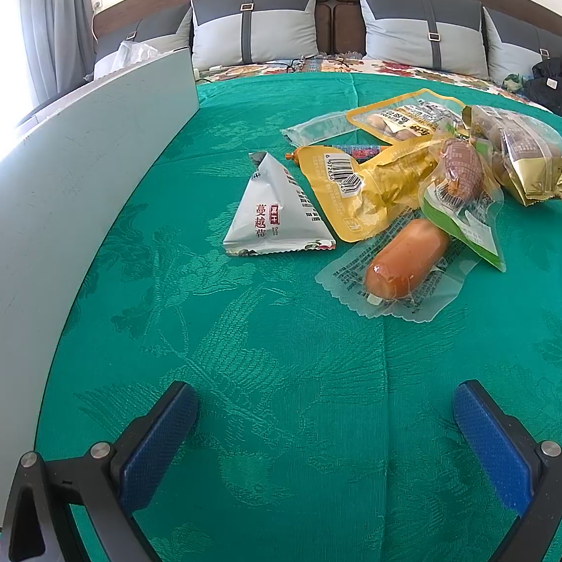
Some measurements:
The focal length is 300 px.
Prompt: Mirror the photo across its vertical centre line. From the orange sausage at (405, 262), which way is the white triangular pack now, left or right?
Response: right

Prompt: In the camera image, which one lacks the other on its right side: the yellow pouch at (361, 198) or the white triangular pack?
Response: the yellow pouch

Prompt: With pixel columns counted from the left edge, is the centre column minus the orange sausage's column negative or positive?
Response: negative

